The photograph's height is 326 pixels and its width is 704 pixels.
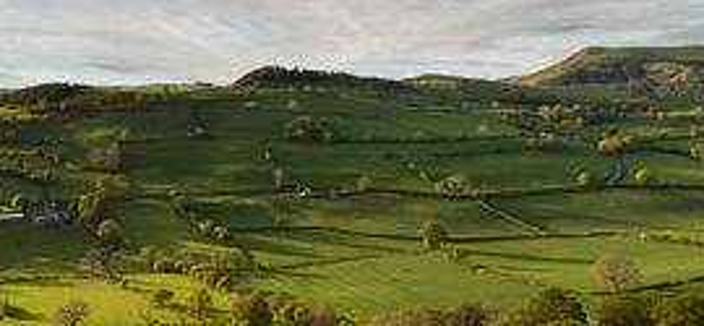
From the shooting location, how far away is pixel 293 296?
80.0 meters

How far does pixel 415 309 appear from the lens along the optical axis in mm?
65593

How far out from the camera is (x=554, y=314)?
200ft

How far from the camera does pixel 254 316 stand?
6966 cm

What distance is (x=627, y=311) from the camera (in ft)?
203

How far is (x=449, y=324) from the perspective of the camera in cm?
6476

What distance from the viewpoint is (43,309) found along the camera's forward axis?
255 feet

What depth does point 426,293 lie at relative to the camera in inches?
3088

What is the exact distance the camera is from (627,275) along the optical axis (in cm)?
7404
